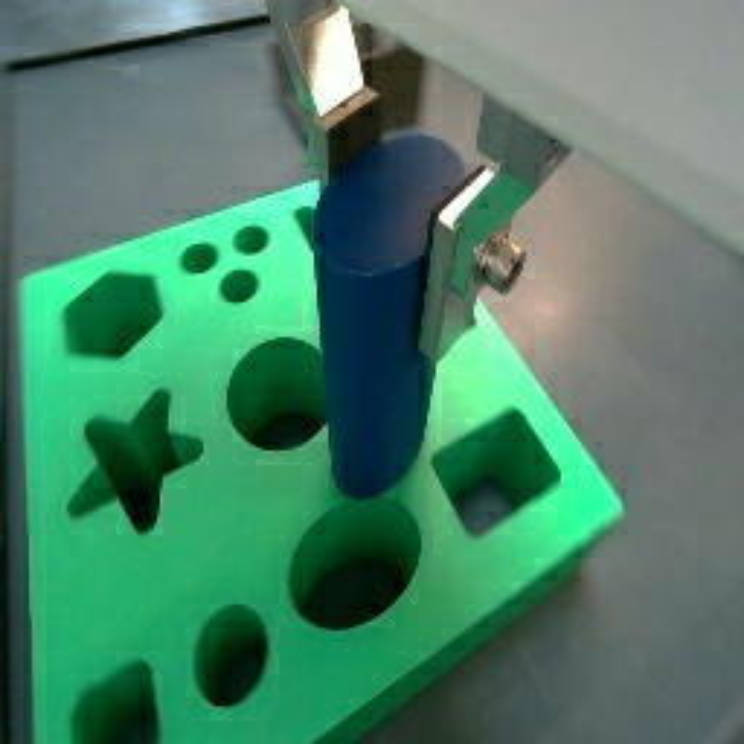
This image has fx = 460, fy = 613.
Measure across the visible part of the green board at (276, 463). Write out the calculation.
Actual span ≈ 25.4 cm
Opposite edges: (27, 471), (585, 455)
Apparent span = √((585 − 27)² + (471 − 455)²) = 558 px
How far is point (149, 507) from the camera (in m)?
0.241
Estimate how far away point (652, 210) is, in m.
0.402
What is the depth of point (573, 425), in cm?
28.4
